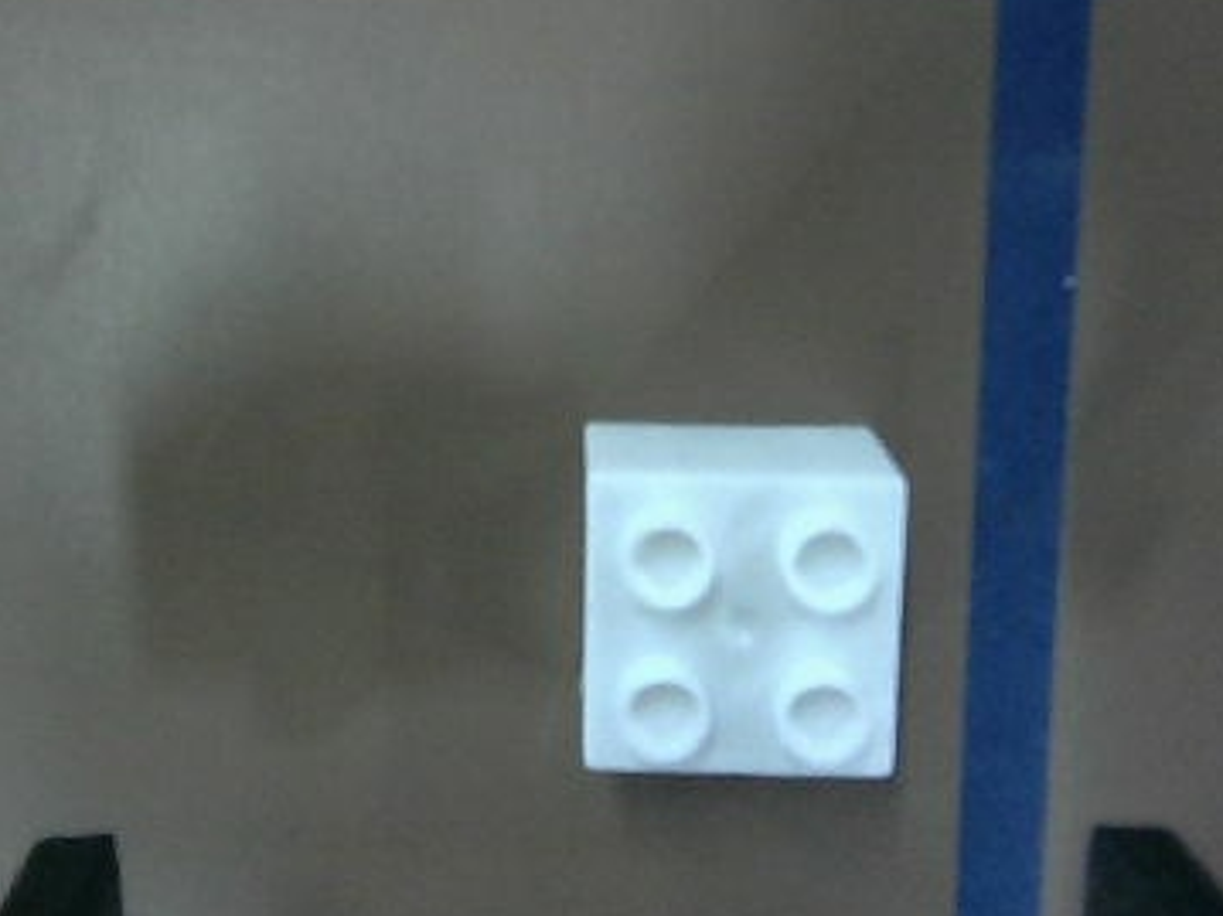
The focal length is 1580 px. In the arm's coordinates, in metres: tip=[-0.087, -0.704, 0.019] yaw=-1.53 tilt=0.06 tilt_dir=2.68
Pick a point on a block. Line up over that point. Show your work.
Block: pixel (740, 546)
Where the gripper would land: (603, 760)
Error right in the picture ≈ 0.013 m
Error up in the picture ≈ 0.031 m
Picture right, in the arm's axes = (cos(yaw), sin(yaw)) = (cos(-1.53), sin(-1.53)) = (0.041, -0.999)
Picture up, in the arm's axes = (-sin(yaw), cos(yaw)) = (0.999, 0.041)
Move = error right · picture right + error up · picture up = 0.013 · (0.041, -0.999) + 0.031 · (0.999, 0.041) = (0.032, -0.012) m
Target = tip + move = (-0.087, -0.704) + (0.032, -0.012) = (-0.055, -0.716) m
Distance to move = √(0.032² + (-0.012)²) = 0.034 m
Lined up to begin with (within 0.02 m)? 0.034 ≥ 0.02, so no
